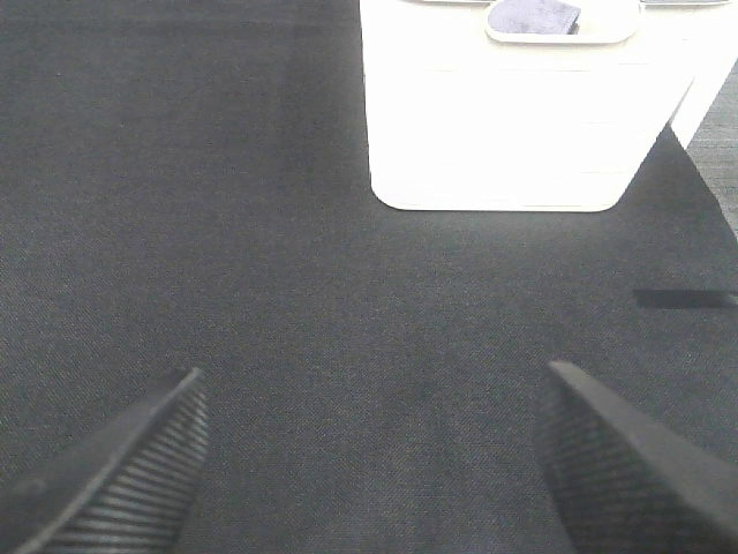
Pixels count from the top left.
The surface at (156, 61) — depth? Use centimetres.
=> about 64.0 centimetres
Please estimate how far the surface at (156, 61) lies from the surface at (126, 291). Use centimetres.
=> about 32.2 centimetres
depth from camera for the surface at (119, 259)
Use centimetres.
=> about 45.4 centimetres
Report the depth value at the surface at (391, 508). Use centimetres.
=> about 33.4 centimetres
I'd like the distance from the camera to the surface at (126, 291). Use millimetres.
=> about 433 millimetres
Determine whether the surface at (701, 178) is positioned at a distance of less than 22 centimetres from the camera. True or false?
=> false
